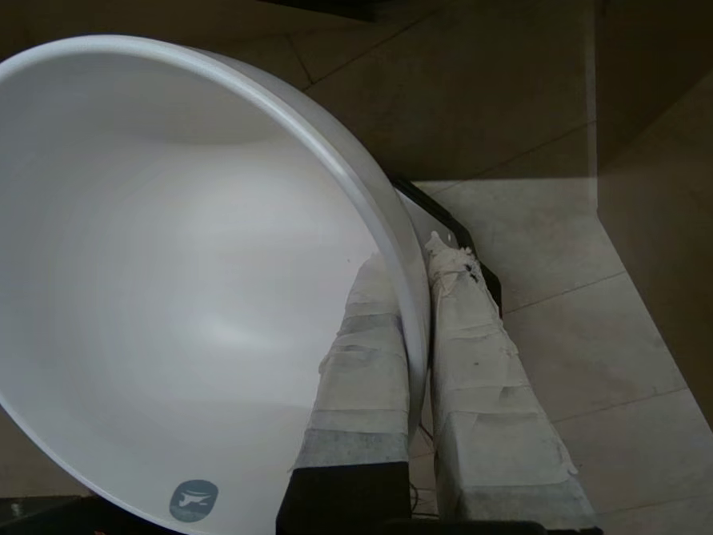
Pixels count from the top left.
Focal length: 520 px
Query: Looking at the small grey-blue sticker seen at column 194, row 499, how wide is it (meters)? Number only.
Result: 0.013
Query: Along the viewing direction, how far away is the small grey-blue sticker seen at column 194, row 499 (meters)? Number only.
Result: 0.157
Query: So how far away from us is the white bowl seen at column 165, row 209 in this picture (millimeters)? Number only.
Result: 162
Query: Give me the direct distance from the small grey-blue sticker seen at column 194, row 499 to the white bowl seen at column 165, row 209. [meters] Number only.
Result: 0.090
